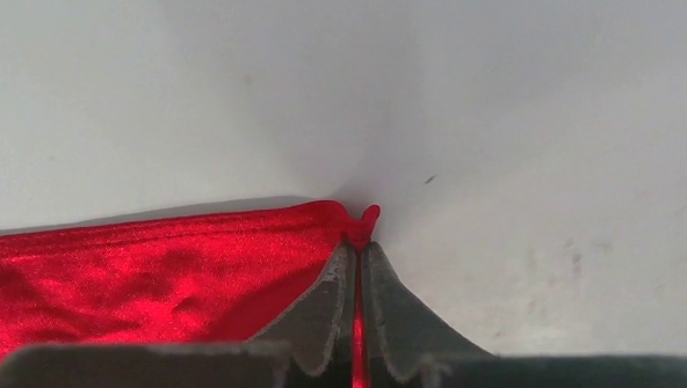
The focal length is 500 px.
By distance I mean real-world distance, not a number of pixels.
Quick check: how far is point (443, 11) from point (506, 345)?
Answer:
Approximately 4.4 inches
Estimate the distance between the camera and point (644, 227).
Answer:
Approximately 5.7 inches
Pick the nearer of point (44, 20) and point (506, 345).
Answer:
Point (44, 20)
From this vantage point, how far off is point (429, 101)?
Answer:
Approximately 5.1 inches
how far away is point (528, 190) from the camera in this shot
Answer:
Approximately 5.5 inches
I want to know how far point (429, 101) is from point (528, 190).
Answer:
Approximately 1.6 inches
